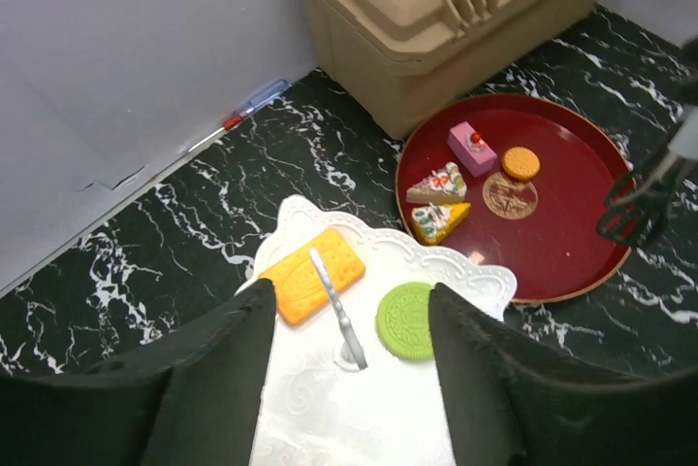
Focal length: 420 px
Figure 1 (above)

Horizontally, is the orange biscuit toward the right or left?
right
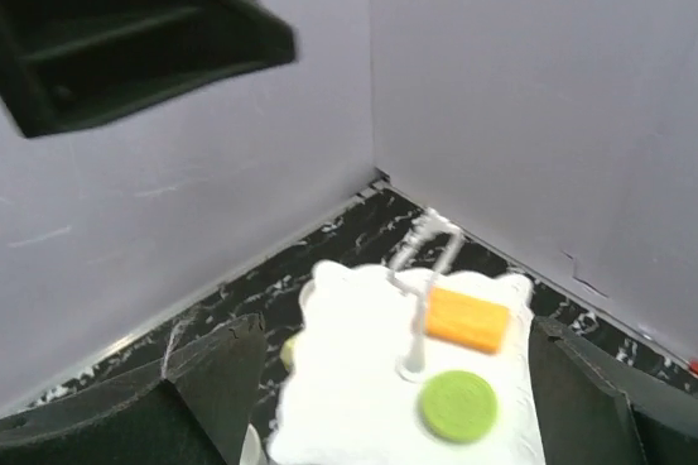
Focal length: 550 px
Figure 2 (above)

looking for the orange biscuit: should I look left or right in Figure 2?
right
